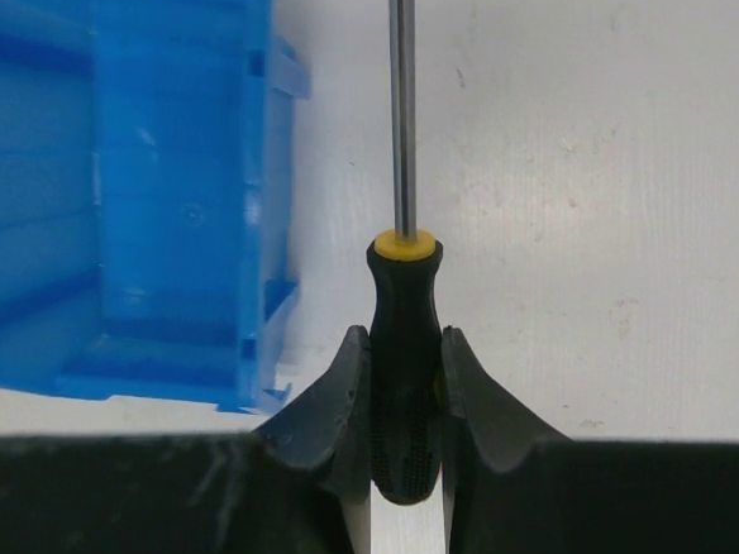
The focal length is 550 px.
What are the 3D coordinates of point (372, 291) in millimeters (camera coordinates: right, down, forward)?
(3, 10, 383)

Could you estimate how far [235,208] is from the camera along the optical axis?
376mm

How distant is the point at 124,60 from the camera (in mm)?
359

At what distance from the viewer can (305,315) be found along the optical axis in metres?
0.39

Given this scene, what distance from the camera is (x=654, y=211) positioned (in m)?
0.35

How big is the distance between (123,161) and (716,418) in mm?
458

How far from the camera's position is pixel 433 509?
16.47 inches

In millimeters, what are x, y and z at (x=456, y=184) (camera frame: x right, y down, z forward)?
(58, -62, 360)

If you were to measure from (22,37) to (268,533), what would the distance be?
0.34m

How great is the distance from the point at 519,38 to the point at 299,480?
0.35 metres

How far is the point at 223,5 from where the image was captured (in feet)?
0.88

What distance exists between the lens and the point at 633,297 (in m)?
0.37

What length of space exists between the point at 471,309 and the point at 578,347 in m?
0.08

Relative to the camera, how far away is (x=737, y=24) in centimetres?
32.1

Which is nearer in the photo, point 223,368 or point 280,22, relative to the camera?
point 280,22

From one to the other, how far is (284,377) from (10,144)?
0.712ft

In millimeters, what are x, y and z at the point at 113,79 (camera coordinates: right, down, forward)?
(-164, -127, 362)

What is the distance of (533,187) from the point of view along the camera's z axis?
35.6 centimetres

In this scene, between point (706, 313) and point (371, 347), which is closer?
point (371, 347)

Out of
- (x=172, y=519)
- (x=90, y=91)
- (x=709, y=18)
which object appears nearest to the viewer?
(x=172, y=519)

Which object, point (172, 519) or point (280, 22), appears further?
point (280, 22)

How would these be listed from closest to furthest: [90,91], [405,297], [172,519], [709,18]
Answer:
1. [172,519]
2. [405,297]
3. [709,18]
4. [90,91]

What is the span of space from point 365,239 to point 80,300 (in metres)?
0.19
